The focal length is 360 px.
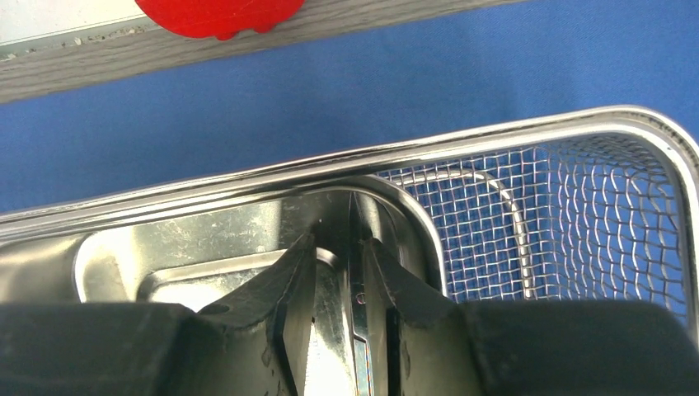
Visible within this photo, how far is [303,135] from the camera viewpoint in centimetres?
15.2

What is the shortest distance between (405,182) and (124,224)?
10.4 cm

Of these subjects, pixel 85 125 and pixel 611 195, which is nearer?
pixel 611 195

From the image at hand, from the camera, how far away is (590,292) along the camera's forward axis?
138 millimetres

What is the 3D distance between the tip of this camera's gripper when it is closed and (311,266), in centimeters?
1.6

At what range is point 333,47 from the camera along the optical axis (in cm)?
14.7

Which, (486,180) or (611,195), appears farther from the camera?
(486,180)

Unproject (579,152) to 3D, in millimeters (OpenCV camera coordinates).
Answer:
(82, -18, 123)

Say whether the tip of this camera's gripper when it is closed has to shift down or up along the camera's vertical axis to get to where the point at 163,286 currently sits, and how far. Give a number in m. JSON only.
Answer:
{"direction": "down", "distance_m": 0.020}

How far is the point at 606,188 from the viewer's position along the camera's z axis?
0.12 metres

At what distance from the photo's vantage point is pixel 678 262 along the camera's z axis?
0.327 feet

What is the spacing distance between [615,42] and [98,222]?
19.6cm

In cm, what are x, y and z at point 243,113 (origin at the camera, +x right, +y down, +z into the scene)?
(-4.3, -3.8, 15.1)

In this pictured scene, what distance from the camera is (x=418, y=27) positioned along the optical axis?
14.6 centimetres

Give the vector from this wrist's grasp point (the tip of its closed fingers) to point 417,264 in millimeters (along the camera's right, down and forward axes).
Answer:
(34, 8, 1)

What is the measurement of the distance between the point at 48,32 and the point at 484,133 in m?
0.20

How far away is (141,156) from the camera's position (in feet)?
0.51

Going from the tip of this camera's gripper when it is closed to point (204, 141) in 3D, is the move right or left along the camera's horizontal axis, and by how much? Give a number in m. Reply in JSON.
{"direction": "left", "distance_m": 0.057}

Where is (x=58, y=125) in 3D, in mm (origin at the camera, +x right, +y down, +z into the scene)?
(-124, -33, 152)

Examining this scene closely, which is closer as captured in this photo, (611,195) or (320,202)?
(611,195)

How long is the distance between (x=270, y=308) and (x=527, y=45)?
0.473 ft

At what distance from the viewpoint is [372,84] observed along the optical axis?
149mm

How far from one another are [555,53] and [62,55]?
0.21 metres

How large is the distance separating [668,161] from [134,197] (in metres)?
0.13

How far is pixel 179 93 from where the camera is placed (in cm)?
15.0
